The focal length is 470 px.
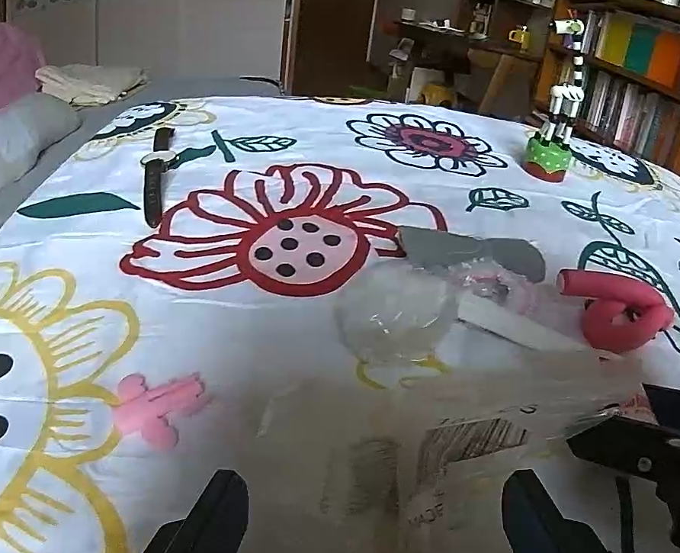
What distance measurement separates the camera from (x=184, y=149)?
0.390 metres

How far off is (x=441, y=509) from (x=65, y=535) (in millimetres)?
137

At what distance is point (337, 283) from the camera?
25.1 cm

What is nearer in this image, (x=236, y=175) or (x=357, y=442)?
(x=357, y=442)

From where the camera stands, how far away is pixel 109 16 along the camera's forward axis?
9.296 ft

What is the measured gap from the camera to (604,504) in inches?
5.99

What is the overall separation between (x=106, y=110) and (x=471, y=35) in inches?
72.20

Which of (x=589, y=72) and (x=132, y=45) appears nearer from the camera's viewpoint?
(x=589, y=72)

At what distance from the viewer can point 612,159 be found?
0.520m

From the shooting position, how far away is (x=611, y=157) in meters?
0.523

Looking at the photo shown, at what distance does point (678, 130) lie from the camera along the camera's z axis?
100.4 cm

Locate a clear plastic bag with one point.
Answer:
[451, 449]

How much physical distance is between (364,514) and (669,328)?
0.239 metres

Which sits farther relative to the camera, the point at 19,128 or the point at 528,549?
the point at 19,128

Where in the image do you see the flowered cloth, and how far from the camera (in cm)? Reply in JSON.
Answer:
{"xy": [17, 365], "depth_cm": 18.6}

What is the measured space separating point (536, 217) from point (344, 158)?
16.3cm

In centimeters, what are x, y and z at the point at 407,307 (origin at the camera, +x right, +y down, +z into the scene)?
(2.8, 1.2, 19.1)

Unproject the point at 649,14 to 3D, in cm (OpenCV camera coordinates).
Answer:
(95.3, -91.2, 111.4)

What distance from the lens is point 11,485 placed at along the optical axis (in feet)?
0.450
